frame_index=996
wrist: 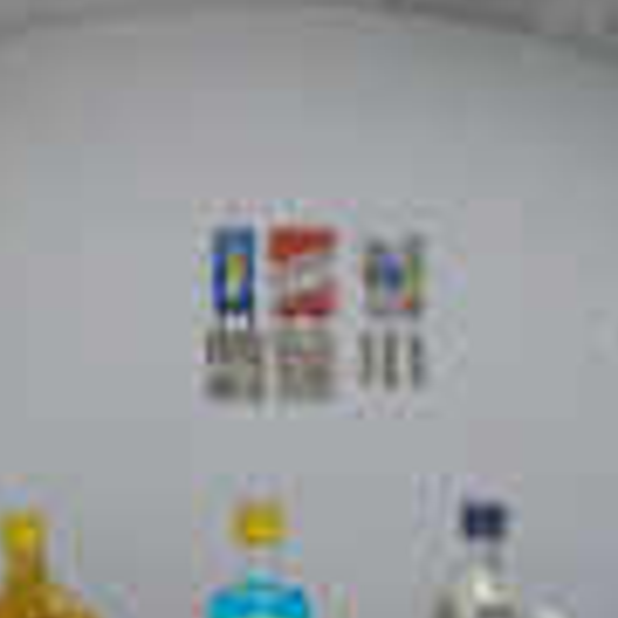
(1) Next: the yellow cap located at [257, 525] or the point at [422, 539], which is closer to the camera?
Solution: the yellow cap located at [257, 525]
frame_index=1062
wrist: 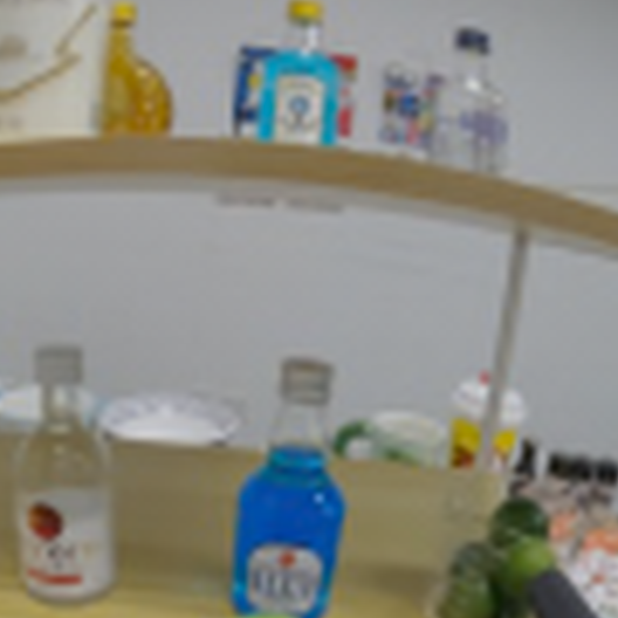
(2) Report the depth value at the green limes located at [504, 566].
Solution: roughly 0.2 meters
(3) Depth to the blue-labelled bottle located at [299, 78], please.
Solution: roughly 0.3 meters
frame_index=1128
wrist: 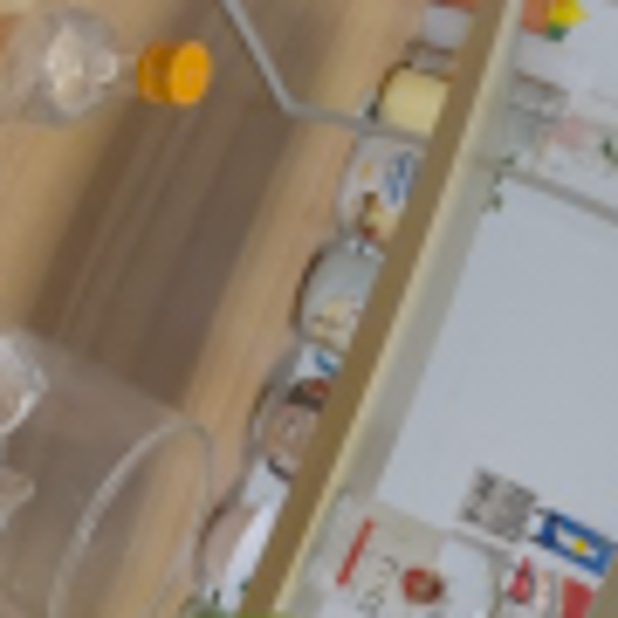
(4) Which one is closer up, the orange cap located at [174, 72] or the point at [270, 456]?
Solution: the orange cap located at [174, 72]
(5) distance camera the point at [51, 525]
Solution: roughly 0.1 meters
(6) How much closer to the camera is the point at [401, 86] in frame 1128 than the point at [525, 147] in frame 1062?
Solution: 1.4 meters
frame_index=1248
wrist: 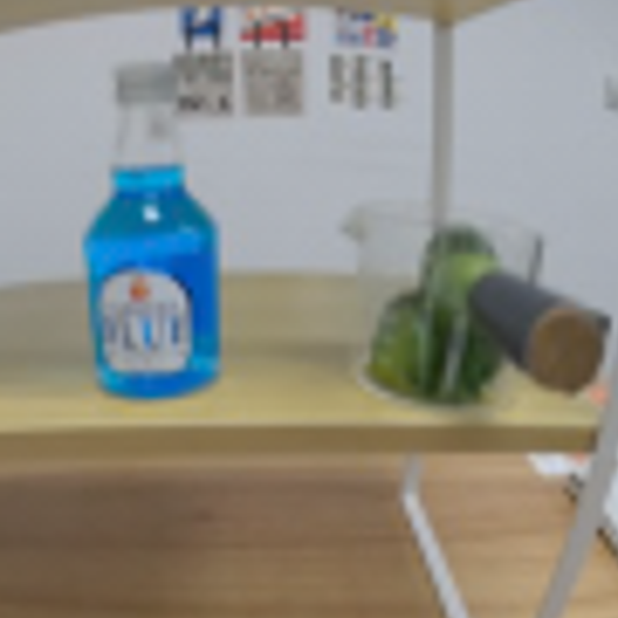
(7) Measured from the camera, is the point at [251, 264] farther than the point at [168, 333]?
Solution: yes
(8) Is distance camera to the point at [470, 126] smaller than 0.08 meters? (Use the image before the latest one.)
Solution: no
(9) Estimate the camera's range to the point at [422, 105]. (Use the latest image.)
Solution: roughly 1.9 meters
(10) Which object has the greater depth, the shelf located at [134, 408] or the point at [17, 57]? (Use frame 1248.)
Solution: the point at [17, 57]
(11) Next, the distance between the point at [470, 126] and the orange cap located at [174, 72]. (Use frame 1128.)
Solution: roughly 0.1 meters
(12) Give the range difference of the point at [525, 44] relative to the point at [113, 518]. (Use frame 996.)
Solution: roughly 0.3 meters
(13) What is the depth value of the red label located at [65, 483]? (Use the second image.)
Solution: roughly 0.2 meters
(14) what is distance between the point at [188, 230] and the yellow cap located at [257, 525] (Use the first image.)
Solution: roughly 1.8 meters
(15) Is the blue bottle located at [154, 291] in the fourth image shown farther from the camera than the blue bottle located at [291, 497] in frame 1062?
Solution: no
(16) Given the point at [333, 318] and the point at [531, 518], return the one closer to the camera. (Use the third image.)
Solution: the point at [333, 318]
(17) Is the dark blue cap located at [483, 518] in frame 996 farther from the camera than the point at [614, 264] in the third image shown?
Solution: no
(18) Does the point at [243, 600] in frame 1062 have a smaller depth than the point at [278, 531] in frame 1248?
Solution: yes
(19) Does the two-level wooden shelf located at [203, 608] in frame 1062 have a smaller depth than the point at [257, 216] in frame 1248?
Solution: yes
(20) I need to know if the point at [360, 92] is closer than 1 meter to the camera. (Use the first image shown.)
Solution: no
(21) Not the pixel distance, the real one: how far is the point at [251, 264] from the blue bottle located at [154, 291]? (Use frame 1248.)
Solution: roughly 1.9 meters
